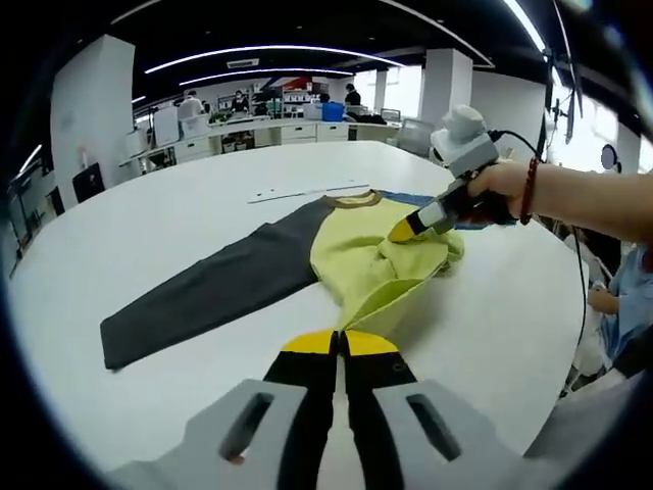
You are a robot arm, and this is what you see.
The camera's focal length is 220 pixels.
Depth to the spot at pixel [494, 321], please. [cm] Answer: Somewhere near 19.5 cm.
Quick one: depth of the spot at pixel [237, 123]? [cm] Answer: It's about 365.2 cm away.
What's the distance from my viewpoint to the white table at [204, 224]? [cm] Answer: Estimated at 34.0 cm.
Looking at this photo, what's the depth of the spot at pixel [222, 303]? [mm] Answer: Depth: 207 mm.
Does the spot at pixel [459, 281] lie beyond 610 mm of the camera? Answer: nope
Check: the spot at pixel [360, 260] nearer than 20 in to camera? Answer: yep
